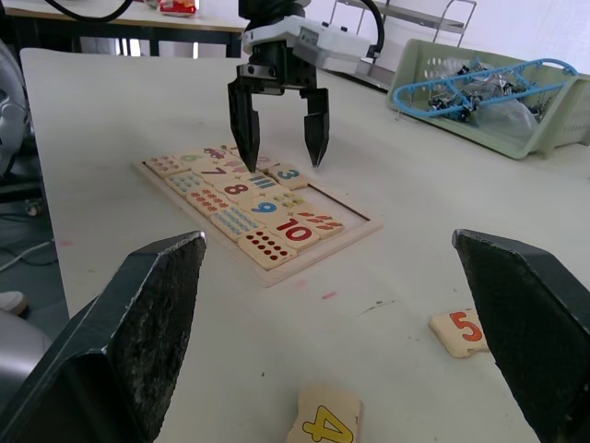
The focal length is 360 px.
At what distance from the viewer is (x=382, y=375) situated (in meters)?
0.178

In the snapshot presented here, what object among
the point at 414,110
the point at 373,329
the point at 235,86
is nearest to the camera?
the point at 373,329

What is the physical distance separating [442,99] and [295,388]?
54.9cm

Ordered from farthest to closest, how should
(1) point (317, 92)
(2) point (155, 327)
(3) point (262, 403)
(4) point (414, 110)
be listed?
1. (4) point (414, 110)
2. (1) point (317, 92)
3. (3) point (262, 403)
4. (2) point (155, 327)

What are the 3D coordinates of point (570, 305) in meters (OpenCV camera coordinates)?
(0.048, 0.015, 0.062)

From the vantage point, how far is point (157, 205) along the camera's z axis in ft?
0.922

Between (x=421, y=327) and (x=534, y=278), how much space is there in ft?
0.497

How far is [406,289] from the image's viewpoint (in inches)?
9.25

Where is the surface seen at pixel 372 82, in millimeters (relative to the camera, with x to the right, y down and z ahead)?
(163, -283, 736)

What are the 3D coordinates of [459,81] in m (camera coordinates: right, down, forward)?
(0.282, -0.235, 0.604)

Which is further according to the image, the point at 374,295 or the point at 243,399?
the point at 374,295

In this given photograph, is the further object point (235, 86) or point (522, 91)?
point (522, 91)

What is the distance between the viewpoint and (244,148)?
1.066 feet

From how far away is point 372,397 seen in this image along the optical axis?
16.7cm

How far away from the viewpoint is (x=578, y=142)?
0.568 meters

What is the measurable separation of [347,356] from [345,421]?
0.038 m

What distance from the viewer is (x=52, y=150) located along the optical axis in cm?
33.8

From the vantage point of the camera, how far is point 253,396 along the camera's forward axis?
0.526 feet

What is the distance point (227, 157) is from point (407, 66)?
40.8cm

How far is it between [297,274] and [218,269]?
0.051m

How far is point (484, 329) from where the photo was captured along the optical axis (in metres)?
0.089

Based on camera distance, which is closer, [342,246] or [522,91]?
[342,246]

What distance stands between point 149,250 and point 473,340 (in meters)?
0.189
